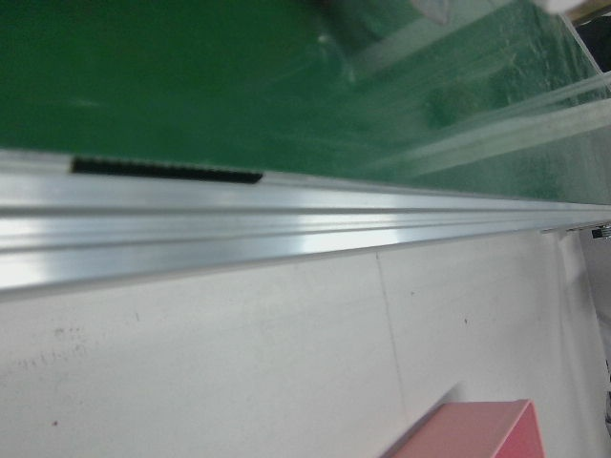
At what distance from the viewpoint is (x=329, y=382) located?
16.42 inches

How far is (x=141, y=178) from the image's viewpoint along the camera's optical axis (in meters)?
0.093

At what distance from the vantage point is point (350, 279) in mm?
474

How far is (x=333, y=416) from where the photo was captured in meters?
0.413

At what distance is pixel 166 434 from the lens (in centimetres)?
28.9

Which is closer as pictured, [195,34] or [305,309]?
[195,34]

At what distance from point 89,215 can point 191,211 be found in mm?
22

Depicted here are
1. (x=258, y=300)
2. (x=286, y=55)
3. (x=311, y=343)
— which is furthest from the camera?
(x=311, y=343)

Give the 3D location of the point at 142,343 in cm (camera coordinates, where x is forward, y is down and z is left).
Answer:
(28.9, 7.5, 10.8)

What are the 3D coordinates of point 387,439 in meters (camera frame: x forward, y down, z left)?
(0.467, 0.224, -0.085)

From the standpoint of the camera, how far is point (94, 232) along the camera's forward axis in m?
0.084

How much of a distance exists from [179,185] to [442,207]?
13.4 cm

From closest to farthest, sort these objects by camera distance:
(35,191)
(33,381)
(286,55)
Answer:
1. (35,191)
2. (286,55)
3. (33,381)

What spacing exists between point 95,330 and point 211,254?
206mm

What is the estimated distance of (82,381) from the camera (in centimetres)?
25.8

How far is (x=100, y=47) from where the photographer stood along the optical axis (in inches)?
3.67

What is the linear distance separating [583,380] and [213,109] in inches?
53.64

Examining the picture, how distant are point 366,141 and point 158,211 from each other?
0.291 ft

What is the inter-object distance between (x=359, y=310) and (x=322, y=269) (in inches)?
2.81

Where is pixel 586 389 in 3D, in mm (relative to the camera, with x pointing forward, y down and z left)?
(1165, 428, -743)

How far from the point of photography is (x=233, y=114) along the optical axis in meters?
0.113

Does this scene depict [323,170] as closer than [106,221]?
No
